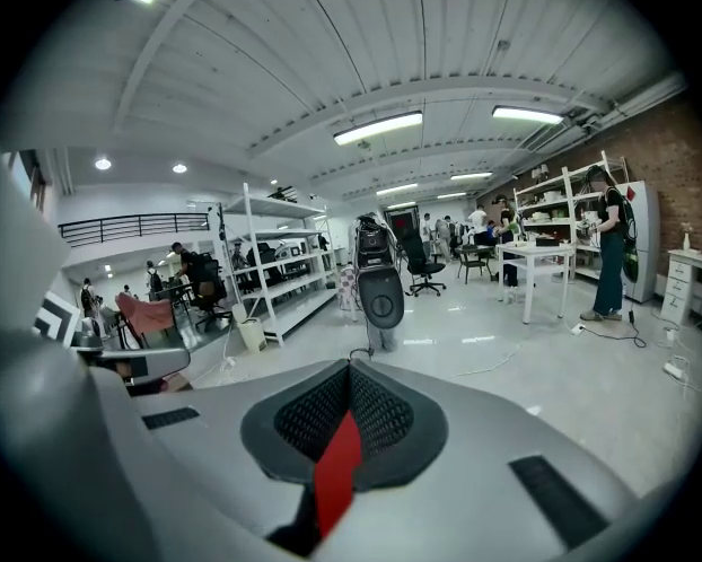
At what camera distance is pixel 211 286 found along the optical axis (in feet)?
6.960

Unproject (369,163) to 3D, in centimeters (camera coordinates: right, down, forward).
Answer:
(39.5, -251.4, 319.0)

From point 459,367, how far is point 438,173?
507.0 centimetres

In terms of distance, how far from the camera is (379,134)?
2.289 meters

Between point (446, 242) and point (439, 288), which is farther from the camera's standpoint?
point (446, 242)

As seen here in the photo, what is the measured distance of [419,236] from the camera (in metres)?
2.855

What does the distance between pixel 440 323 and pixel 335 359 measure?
1.204 m

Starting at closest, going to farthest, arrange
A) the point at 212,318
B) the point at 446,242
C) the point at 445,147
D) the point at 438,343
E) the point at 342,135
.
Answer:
the point at 438,343
the point at 342,135
the point at 212,318
the point at 445,147
the point at 446,242

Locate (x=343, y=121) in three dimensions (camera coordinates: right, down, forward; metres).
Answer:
(-0.105, -2.230, 1.854)

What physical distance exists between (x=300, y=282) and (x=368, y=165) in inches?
112.03

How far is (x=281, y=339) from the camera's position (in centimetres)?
186.6

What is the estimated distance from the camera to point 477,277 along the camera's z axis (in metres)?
2.984

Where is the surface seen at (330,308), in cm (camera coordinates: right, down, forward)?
(-35.9, 47.6, 289.8)

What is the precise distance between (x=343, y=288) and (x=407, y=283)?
1836mm

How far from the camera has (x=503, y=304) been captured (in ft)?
5.736

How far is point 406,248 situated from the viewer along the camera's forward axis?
9.114 ft

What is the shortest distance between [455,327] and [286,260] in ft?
6.942

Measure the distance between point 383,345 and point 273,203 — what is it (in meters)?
2.157

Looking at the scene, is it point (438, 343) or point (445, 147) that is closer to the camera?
point (438, 343)

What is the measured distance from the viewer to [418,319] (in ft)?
6.413

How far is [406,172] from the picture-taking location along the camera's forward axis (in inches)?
153.68

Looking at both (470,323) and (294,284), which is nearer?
(470,323)

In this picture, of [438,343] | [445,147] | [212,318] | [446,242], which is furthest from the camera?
[446,242]
